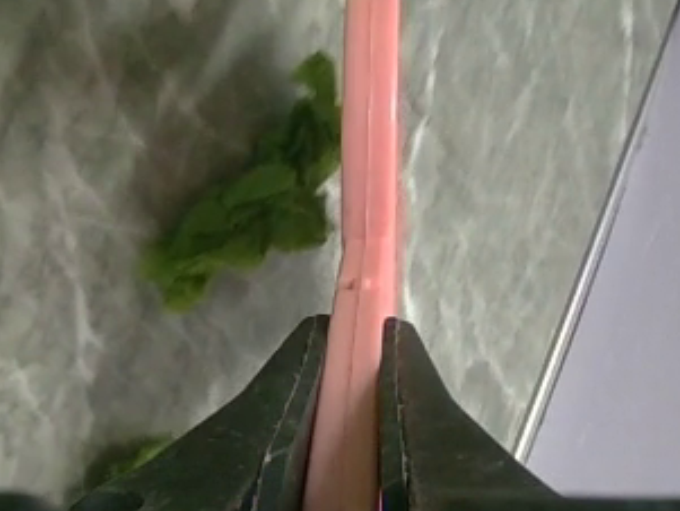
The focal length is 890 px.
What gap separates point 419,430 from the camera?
96 mm

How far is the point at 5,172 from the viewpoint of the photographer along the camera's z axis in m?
0.22

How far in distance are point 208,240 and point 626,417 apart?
27.4cm

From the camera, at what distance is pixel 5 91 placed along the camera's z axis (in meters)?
0.21

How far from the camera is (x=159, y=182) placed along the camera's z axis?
9.89 inches

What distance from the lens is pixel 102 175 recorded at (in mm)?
237

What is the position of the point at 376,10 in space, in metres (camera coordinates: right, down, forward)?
(0.007, -0.046, 0.166)

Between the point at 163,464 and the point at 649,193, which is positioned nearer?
the point at 163,464

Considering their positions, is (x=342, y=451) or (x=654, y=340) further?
(x=654, y=340)

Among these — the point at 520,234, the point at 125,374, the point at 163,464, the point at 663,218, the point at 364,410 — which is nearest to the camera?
the point at 163,464

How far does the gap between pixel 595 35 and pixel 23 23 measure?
307 millimetres

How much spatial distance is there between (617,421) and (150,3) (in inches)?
12.44

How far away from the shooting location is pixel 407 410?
10.2 cm

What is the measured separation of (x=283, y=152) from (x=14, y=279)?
88 millimetres

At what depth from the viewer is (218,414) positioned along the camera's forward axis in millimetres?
103

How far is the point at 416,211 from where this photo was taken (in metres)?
0.34

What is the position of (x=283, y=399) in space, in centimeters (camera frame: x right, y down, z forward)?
(-0.7, 1.7, 10.7)

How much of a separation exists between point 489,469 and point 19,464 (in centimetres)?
17.7

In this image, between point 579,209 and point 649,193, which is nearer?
point 579,209

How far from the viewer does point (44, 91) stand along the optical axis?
222mm

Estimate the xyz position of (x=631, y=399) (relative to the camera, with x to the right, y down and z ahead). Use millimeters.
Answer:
(148, 73, 443)

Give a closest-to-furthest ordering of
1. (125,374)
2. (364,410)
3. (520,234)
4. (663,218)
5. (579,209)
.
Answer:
(364,410)
(125,374)
(520,234)
(579,209)
(663,218)

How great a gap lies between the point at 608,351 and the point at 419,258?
0.546 ft
